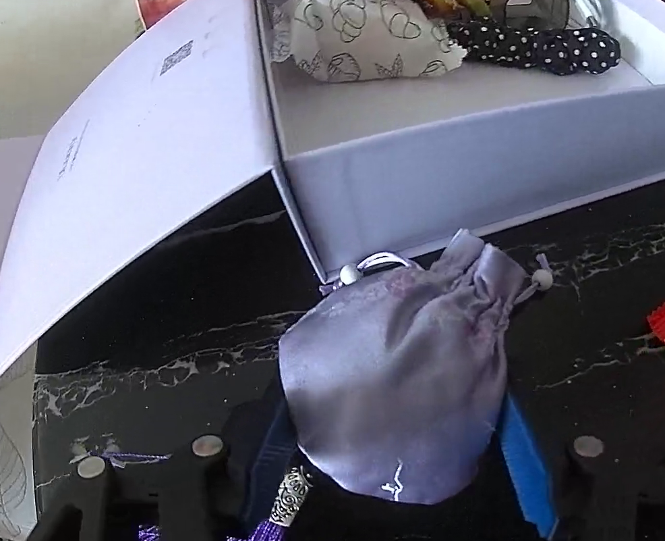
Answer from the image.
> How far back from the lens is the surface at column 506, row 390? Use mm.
About 98 millimetres.
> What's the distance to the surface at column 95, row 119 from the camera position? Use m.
About 0.201 metres from the camera.
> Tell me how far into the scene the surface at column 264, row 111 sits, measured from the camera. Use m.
The surface at column 264, row 111 sits about 0.115 metres away.
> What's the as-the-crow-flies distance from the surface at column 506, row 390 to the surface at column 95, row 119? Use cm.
Close to 24.1 centimetres.
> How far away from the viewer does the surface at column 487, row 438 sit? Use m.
The camera is 0.094 metres from the surface at column 487, row 438.
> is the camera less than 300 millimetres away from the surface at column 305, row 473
yes
